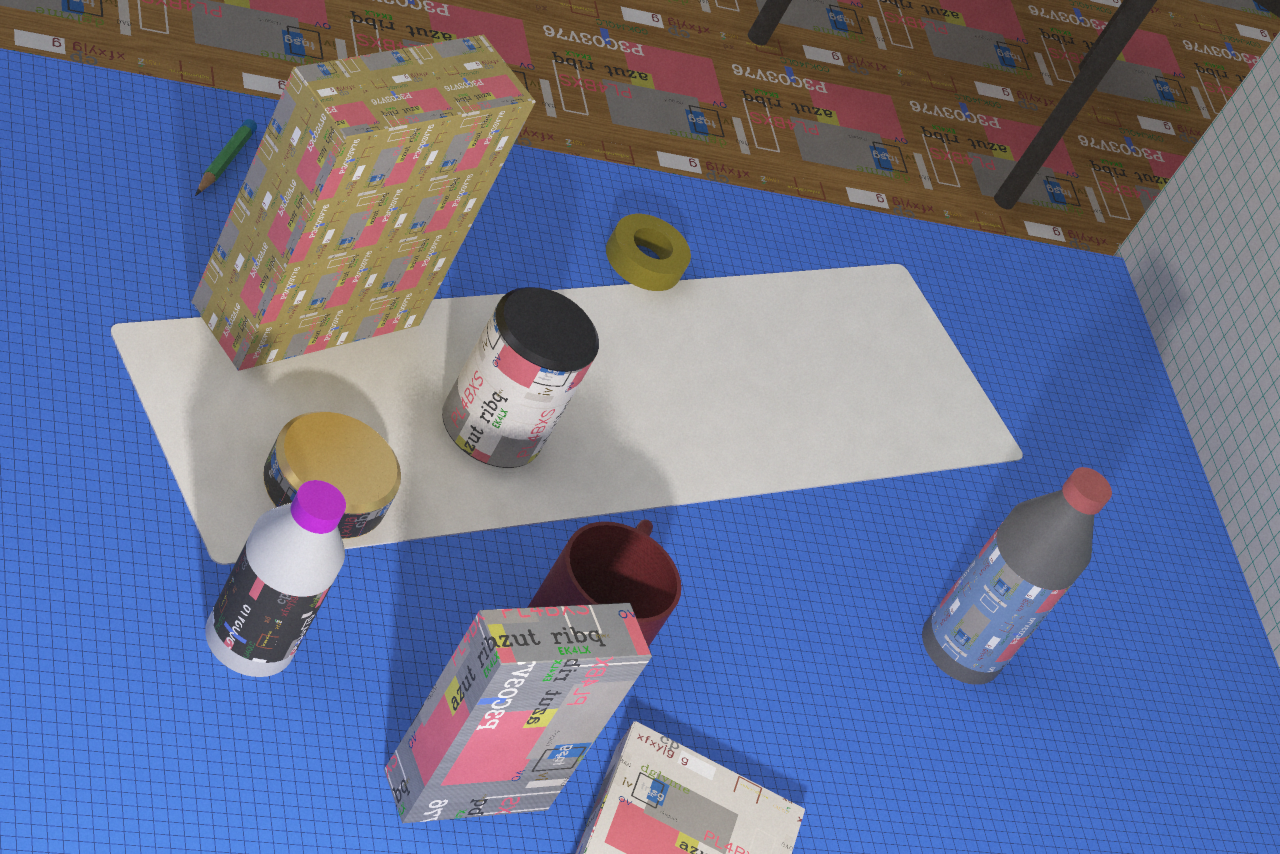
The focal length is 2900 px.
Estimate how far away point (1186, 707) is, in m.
2.10
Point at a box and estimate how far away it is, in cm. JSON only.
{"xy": [359, 198], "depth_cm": 185.0}
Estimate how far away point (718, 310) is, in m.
2.17
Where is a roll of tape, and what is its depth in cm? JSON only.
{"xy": [643, 264], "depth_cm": 214.3}
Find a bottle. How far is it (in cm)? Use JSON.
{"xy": [1016, 580], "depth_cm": 194.9}
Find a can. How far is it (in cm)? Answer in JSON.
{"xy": [337, 463], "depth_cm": 186.5}
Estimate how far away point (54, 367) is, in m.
1.87
